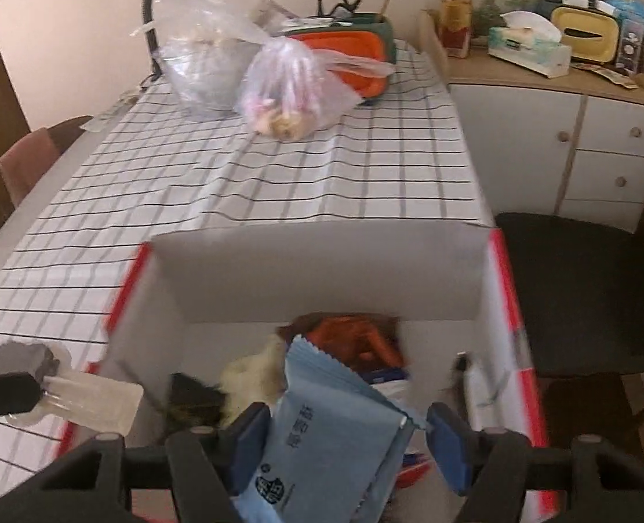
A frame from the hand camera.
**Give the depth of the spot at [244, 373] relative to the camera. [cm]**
About 29.1 centimetres.

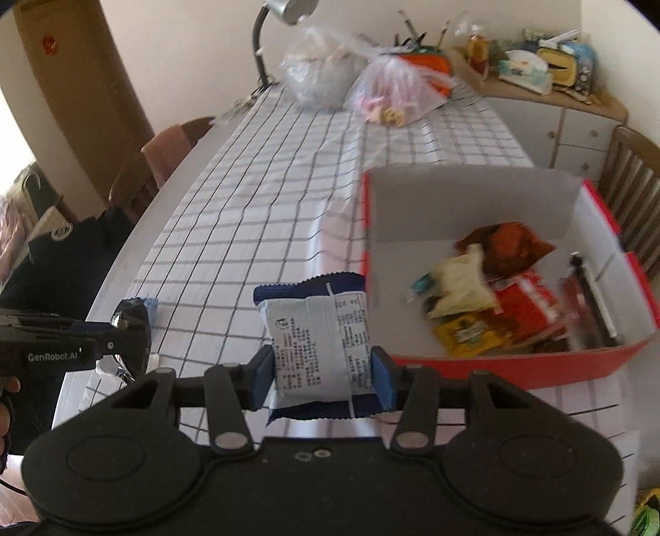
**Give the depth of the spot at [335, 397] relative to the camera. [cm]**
About 13.0 centimetres.

